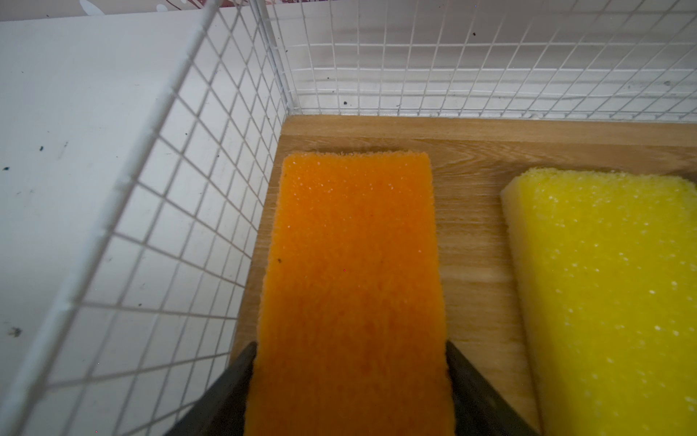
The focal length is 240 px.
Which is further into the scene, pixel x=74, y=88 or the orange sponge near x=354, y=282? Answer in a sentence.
Pixel x=74, y=88 is deeper.
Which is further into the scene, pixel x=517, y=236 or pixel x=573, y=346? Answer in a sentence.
Pixel x=517, y=236 is deeper.
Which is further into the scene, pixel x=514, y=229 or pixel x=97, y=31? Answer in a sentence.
Pixel x=97, y=31 is deeper.
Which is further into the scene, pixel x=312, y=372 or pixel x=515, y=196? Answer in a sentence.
Pixel x=515, y=196 is deeper.
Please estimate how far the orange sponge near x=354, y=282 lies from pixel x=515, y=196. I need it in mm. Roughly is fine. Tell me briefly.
Close to 83 mm.
